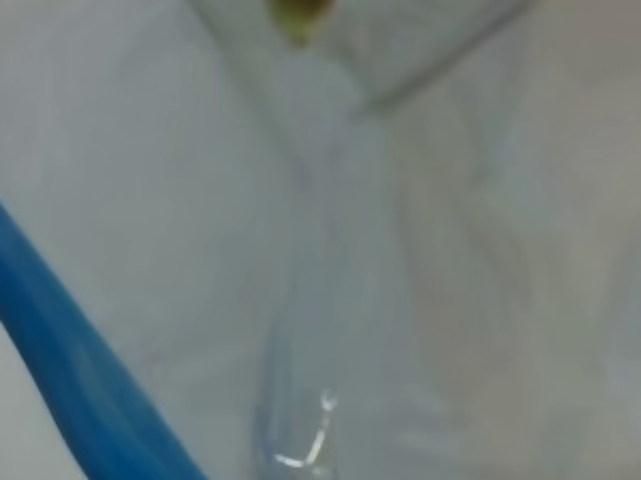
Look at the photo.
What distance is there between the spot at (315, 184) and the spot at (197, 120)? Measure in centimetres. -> ~6.3 cm
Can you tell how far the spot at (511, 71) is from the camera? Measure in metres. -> 0.310 m, roughly.
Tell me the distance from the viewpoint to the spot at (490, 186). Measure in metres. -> Somewhere near 0.317 m.
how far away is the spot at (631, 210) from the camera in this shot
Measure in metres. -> 0.288 m or so.
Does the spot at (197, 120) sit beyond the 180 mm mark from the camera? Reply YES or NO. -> YES
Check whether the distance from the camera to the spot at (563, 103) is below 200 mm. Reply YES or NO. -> NO
